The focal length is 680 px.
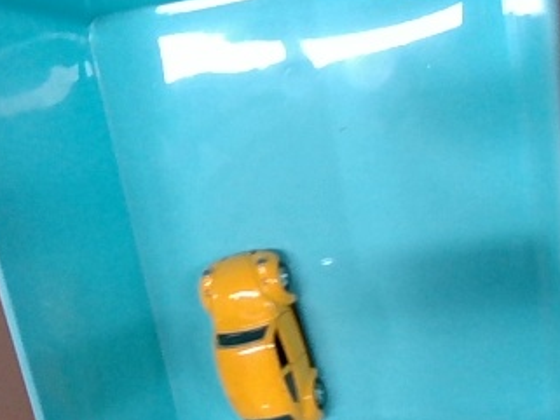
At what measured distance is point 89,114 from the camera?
37.2 cm

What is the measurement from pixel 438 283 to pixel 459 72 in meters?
0.108

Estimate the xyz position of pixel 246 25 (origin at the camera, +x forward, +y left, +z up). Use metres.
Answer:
(0.348, 0.016, 0.093)

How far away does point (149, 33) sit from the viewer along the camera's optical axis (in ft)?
1.200

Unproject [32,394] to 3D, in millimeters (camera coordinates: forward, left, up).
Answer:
(316, 112, -84)

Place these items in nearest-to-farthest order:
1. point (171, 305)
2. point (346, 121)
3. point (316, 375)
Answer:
point (346, 121) < point (316, 375) < point (171, 305)

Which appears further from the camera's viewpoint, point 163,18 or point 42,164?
point 163,18

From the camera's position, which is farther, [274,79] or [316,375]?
[316,375]

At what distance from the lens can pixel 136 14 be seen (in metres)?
0.364

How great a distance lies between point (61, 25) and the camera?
0.354 m

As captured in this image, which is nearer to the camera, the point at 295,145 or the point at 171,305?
the point at 295,145

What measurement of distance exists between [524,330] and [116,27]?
26.7 centimetres

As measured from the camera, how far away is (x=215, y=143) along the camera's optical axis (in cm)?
36.9

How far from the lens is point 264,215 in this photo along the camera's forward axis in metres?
0.370

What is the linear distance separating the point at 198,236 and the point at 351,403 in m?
0.128

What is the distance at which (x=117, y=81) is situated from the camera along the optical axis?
0.377 meters

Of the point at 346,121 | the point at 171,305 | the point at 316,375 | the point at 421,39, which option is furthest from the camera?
the point at 171,305

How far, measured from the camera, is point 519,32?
30.6cm

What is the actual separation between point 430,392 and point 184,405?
15.0 cm

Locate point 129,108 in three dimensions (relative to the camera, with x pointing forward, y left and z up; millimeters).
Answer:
(379, 80, 55)

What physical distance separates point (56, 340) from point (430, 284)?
7.35 inches

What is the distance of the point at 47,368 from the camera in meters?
0.324

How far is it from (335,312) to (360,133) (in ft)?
0.327
